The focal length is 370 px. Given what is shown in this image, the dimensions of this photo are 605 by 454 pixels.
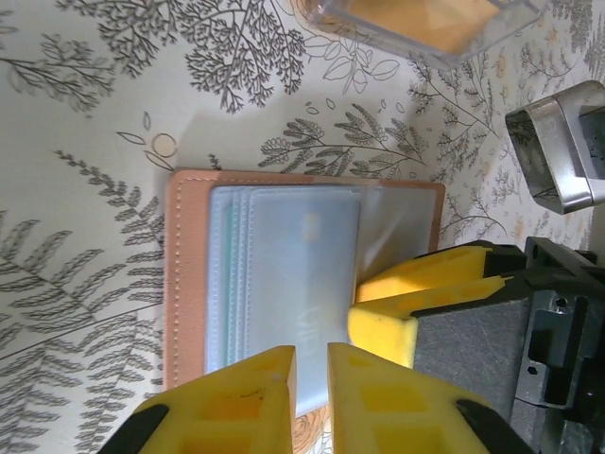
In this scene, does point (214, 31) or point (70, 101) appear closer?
point (70, 101)

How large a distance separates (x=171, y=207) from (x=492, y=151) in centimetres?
22.8

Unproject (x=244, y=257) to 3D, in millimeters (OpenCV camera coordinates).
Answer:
(-21, 10, 127)

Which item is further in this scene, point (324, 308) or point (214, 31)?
point (324, 308)

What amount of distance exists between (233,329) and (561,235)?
0.41 m

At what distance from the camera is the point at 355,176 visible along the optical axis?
172mm

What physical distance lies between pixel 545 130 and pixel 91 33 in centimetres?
14.7

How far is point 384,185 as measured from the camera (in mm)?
179

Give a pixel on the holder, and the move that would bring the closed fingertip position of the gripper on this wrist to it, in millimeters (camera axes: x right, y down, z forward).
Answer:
(416, 19), offset (48, -128, 70)

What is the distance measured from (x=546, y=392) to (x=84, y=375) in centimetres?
15.0

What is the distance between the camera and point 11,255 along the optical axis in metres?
0.09

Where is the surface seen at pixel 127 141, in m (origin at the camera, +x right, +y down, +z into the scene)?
(-0.052, -0.025, 0.107)

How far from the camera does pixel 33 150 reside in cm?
9.3

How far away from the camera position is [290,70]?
0.14m

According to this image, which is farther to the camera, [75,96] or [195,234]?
[195,234]

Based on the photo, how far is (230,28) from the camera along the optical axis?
0.12 meters

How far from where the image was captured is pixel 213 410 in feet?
0.23

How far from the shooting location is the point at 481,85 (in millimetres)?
231
